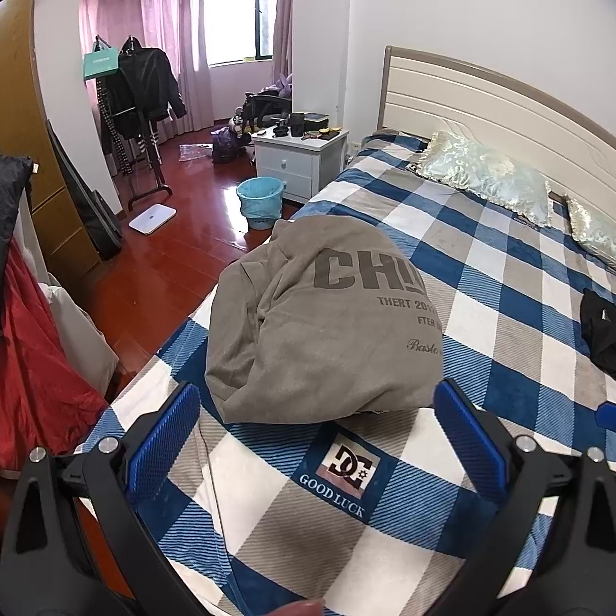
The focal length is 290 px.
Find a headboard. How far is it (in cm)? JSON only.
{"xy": [429, 93], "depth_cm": 116.3}
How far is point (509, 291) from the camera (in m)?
0.755
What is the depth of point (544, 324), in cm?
67.5
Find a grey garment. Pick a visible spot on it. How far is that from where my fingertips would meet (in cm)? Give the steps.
Where the fingertips would meet: at (315, 384), depth ~ 13.1 cm
Grey garment: at (326, 326), depth ~ 34.5 cm
Forward = object depth - fingertip depth = 34.5 - 13.1 = 21.4 cm
Right of the fingertips ~ 1.3 cm
Down from the fingertips ~ -1.3 cm
Straight-line distance = sqrt(forward**2 + right**2 + down**2) = sqrt(21.4**2 + 1.3**2 + (-1.3)**2) = 21.5 cm
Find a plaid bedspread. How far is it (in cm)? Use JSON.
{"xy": [252, 516], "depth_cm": 37.4}
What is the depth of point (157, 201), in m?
1.948
